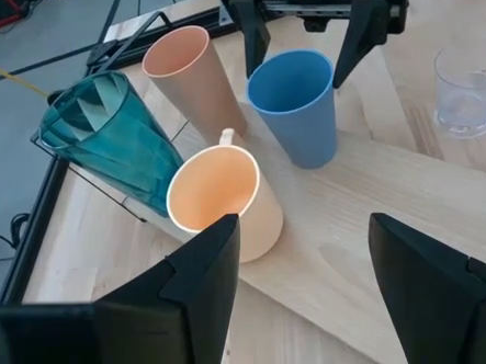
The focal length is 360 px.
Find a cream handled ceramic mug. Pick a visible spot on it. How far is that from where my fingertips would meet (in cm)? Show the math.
Where the fingertips would meet: at (306, 232), depth ≈ 11.0 cm
Cream handled ceramic mug: at (218, 188), depth ≈ 34.3 cm
Forward = object depth − fingertip depth = 34.3 − 11.0 = 23.3 cm
Right of the fingertips ≈ -6.3 cm
Down from the fingertips ≈ -0.2 cm
Total distance = √(forward² + right² + down²) = √(23.3² + (-6.3)² + (-0.2)²) = 24.1 cm
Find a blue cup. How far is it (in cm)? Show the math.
Pixel: (289, 86)
Edge pixels: (288, 51), (294, 164)
Size in pixels = √((294 − 288)² + (164 − 51)²) = 113 px
True size ≈ 11.2 cm
Depth = focal length × true size / size in pixels = 360 × 11.2 / 113 = 35.7 cm
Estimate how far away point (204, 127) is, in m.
0.41
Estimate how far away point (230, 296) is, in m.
0.09
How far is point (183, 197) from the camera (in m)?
0.32
